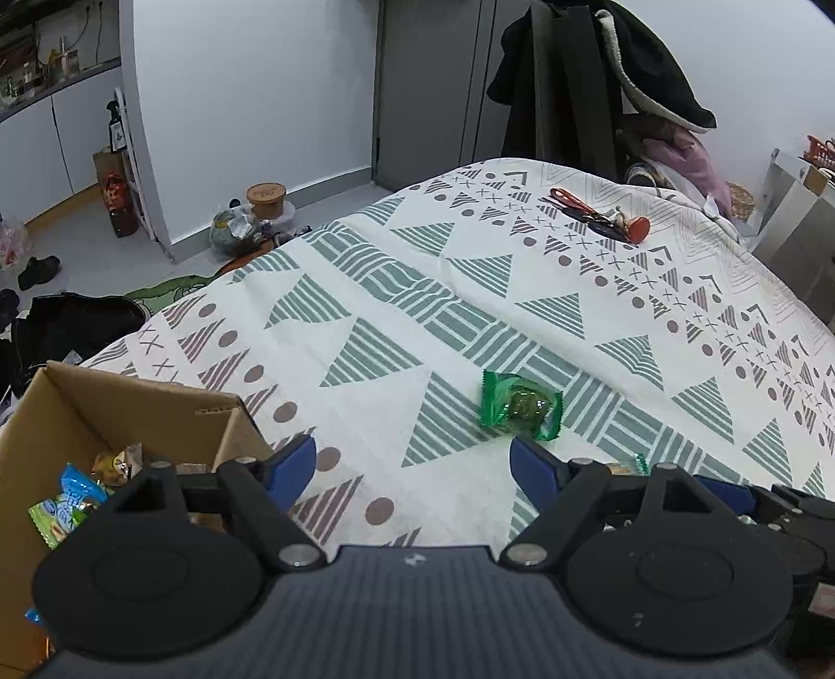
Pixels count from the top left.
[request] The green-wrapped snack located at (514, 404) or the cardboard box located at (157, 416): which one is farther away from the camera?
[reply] The green-wrapped snack is further.
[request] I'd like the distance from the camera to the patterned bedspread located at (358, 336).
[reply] The patterned bedspread located at (358, 336) sits about 31cm away.
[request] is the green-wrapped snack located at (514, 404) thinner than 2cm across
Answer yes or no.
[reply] no
